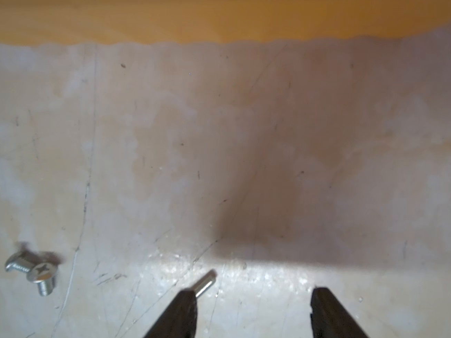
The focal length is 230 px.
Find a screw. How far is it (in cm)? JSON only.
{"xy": [42, 274], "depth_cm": 11.5}
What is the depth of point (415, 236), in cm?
11.4
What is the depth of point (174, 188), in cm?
11.4
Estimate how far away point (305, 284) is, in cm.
12.0
